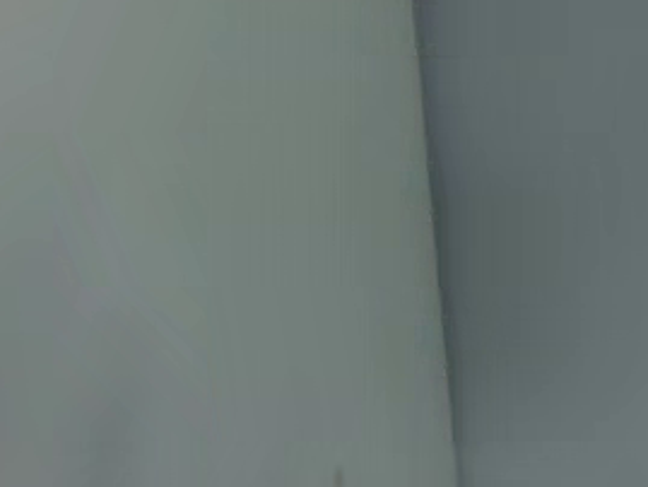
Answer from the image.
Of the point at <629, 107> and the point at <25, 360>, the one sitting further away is the point at <629, 107>.
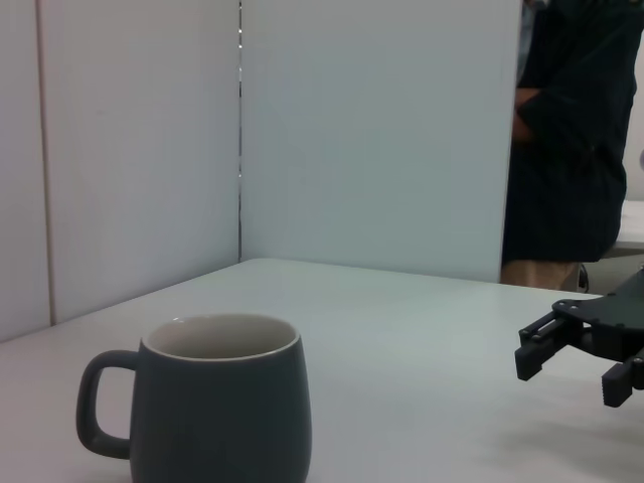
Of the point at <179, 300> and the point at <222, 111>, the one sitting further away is the point at <222, 111>.
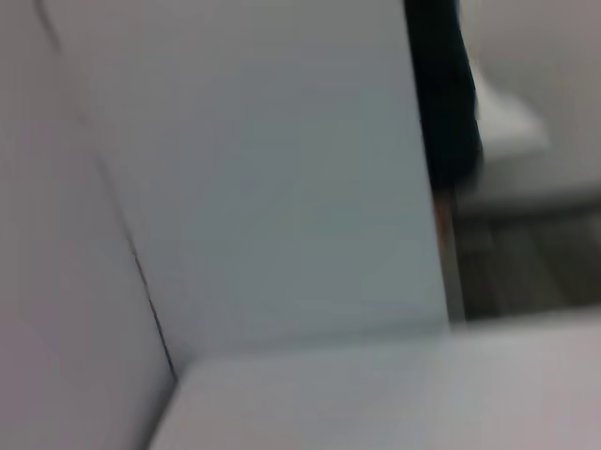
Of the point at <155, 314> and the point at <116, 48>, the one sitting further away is the point at <155, 314>.
